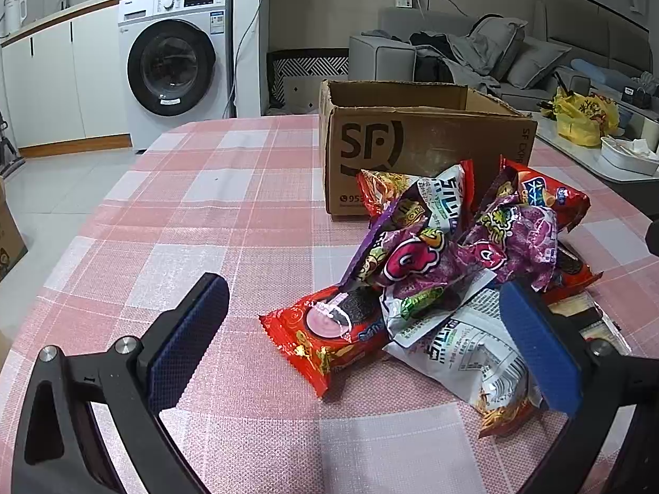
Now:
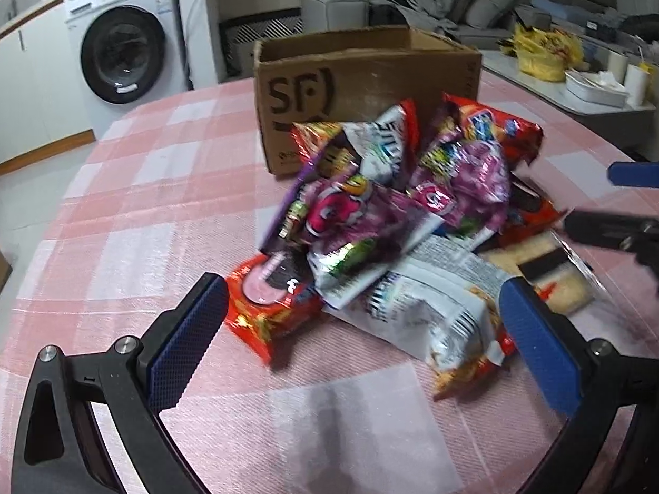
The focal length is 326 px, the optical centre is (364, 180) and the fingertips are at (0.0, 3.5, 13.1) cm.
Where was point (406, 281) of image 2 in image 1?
[466, 327]
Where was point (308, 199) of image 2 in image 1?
[387, 245]
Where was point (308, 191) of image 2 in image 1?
[387, 238]
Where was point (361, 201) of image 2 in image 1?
[437, 253]
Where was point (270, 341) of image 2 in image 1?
[329, 373]
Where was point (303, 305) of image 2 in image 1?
[363, 342]
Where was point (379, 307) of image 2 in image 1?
[439, 350]
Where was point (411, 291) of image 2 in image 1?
[472, 337]
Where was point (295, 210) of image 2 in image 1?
[374, 255]
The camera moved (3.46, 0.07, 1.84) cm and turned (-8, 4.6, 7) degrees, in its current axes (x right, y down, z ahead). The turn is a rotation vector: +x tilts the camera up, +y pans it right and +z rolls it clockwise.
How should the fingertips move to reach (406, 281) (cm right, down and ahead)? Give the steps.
In image 1: (466, 327)
Lens distortion: too large to triangulate
Depth ≈ 18.4 cm
Right of the camera ≈ 2.4 cm
Down from the camera ≈ 5.9 cm
Offset = (right, down, depth) - fingertips = (2.4, 5.9, 18.4) - (0.0, 3.5, 13.1) = (2.4, 2.4, 5.3) cm
Between the fingers? no
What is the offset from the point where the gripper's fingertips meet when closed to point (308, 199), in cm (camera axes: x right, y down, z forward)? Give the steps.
In image 1: (387, 245)
Lens distortion: small
Corrected for the turn = (387, 245) rotated by (8, -4.6, -7) degrees = (365, 197)
Disparity in x = 365 - 308 = 57 px
Pixels from centre = 365 - 364 = 1 px
Depth = (focal length × move right - pixels from centre × move ahead) / disparity = (326 × 3.46 - 1 × 1.84) / 57 = (1127.96 - 1.84) / 57 = 1126.12 / 57 = 19.8 cm
Right of the camera = (x - centre x) × depth / focal length = (308 - 364) × 19.8 / 326 = -3.4 cm
Down from the camera = (y - centre y) × depth / focal length = (199 - 180) × 19.8 / 326 = 1.2 cm
Offset = (right, down, depth) - fingertips = (-3.4, 1.2, 19.8) - (0.0, 3.5, 13.1) = (-3.4, -2.3, 6.7) cm
Between the fingers? no
